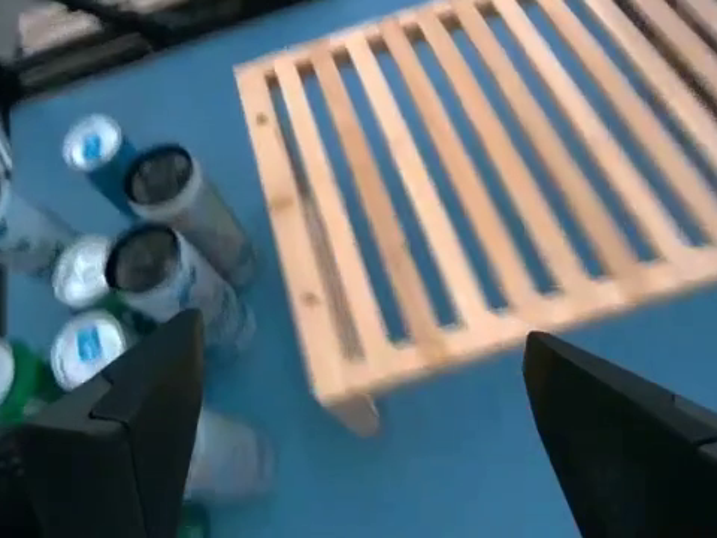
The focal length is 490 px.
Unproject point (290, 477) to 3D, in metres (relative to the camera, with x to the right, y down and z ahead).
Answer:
(-0.054, 0.165, 0.378)

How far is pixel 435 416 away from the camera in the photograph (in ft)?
1.27

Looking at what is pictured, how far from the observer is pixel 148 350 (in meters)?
0.08

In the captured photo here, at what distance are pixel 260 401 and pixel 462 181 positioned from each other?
0.25m

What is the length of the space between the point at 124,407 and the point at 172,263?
0.812 feet

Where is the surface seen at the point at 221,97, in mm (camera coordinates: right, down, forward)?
(-163, -204, 567)

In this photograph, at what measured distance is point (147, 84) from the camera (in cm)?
59.6

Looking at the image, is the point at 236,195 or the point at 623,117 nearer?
the point at 623,117

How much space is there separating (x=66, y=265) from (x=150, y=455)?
33.5cm

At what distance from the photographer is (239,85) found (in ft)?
1.13

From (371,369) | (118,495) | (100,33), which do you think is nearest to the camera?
(118,495)

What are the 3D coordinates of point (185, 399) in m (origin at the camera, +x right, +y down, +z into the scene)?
(-0.031, 0.023, 0.085)

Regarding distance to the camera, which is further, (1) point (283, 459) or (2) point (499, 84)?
(1) point (283, 459)

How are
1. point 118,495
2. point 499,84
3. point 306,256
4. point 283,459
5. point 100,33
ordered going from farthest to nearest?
point 100,33 > point 283,459 > point 499,84 > point 306,256 > point 118,495

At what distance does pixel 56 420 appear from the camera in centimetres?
6.1

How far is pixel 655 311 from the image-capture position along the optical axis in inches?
15.56

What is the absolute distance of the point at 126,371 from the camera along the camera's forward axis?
75 mm

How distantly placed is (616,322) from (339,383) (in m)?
0.27

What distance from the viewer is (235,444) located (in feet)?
1.05

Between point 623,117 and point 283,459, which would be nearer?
point 623,117

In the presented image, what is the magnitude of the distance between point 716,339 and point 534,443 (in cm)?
16.3

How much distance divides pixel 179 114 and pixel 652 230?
509 mm

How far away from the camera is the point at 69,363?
29.3cm
